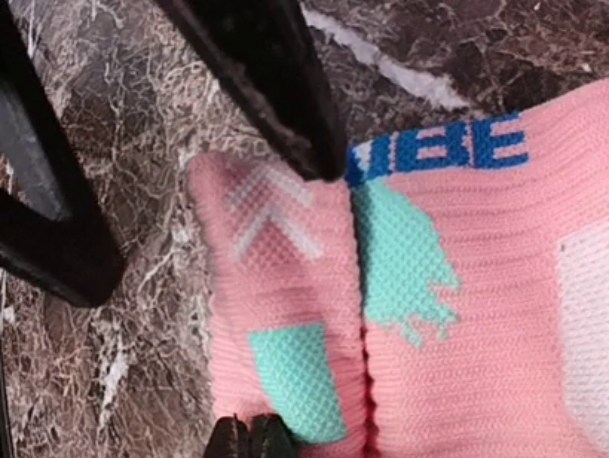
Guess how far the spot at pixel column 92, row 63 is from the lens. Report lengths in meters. Approximately 0.218 meters
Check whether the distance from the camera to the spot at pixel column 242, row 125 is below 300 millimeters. Yep
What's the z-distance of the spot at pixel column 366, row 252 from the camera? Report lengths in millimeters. Approximately 94 millimeters
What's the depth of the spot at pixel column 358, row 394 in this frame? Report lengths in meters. Approximately 0.090 meters
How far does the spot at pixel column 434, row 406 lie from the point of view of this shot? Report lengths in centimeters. Approximately 8.5 centimeters
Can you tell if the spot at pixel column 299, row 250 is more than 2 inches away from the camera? Yep
